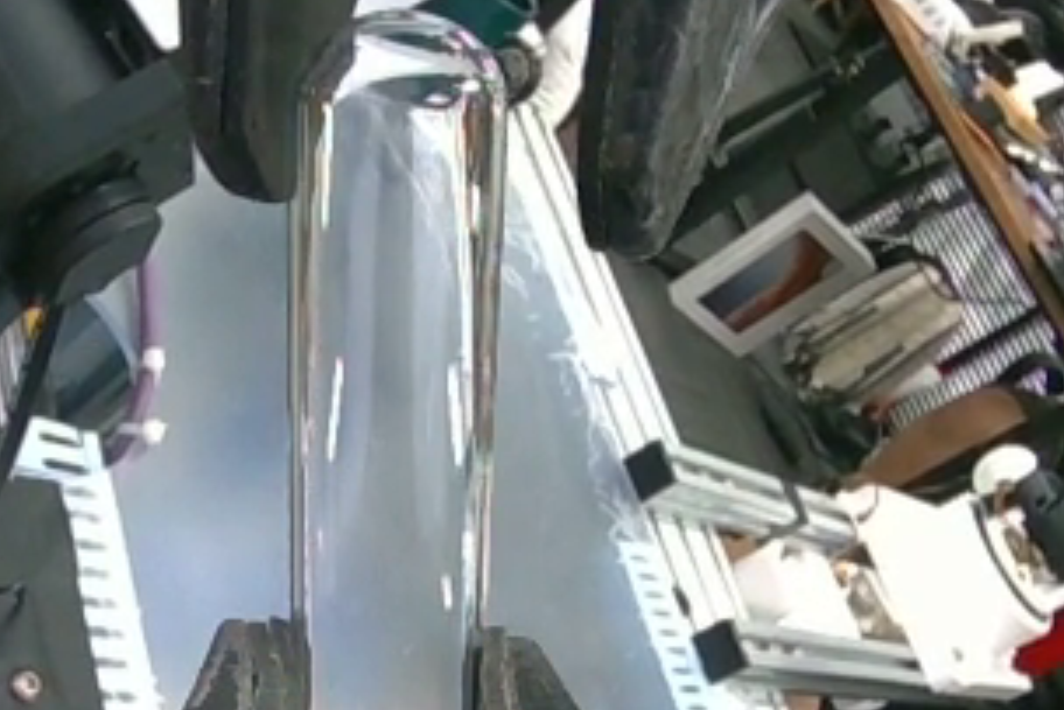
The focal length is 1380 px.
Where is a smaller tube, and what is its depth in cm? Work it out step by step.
Location: (400, 197)
Edges: (291, 505), (483, 512)
Size in pixels = √((483 - 291)² + (512 - 505)²) = 192 px
Real size ≈ 1.9 cm
Depth = focal length × real size / size in pixels = 1380 × 1.9 / 192 = 13.7 cm
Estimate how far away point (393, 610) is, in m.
0.13
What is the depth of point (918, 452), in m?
3.17
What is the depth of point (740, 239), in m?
3.47
